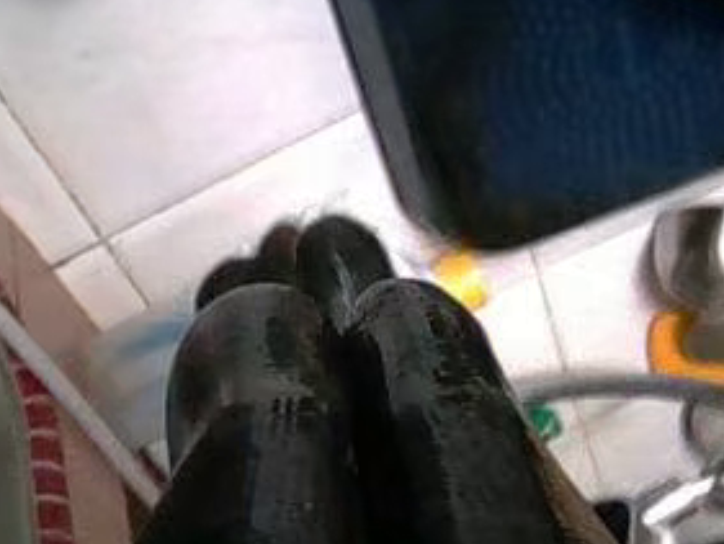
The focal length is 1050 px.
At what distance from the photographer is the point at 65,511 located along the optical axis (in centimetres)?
45.9

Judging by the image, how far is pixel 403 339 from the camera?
0.278 feet

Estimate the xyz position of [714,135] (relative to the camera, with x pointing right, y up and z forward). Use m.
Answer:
(0.203, 0.079, 0.621)

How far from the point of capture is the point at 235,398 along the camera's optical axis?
72 millimetres

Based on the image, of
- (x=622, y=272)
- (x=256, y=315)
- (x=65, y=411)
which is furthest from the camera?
(x=622, y=272)

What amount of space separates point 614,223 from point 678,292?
7.2 centimetres

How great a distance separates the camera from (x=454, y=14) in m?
0.524

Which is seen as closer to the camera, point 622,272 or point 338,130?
point 338,130

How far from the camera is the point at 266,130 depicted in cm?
59.4

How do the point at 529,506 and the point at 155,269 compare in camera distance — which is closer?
the point at 529,506

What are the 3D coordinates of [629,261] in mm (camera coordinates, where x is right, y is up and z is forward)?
(185, 7, 743)

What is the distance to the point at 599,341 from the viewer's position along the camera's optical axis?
30.98 inches

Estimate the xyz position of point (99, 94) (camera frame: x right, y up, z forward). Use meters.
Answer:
(-0.141, 0.095, 0.539)

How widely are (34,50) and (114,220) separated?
0.120 metres

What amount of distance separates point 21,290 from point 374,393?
0.488 m

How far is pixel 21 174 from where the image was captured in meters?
0.553

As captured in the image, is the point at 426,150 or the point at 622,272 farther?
the point at 622,272

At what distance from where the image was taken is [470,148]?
58.7cm

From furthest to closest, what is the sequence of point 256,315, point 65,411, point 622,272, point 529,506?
point 622,272 > point 65,411 > point 256,315 > point 529,506

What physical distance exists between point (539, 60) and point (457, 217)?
4.34 inches

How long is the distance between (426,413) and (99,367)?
0.482 meters

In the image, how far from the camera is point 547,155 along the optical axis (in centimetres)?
60.0
